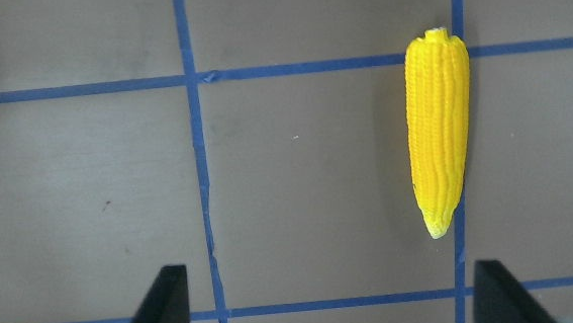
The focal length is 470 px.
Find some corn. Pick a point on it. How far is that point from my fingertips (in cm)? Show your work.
Where the fingertips would meet: pixel (328, 274), depth ≈ 16.0 cm
Corn: pixel (436, 57), depth ≈ 37.0 cm
Forward = object depth - fingertip depth = 37.0 - 16.0 = 21.0 cm
Right of the fingertips ≈ 10.1 cm
Down from the fingertips ≈ -9.5 cm
Total distance = √(forward² + right² + down²) = √(21.0² + 10.1² + (-9.5)²) = 25.2 cm
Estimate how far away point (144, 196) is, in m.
0.442
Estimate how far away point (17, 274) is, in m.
0.459
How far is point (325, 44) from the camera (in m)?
0.411
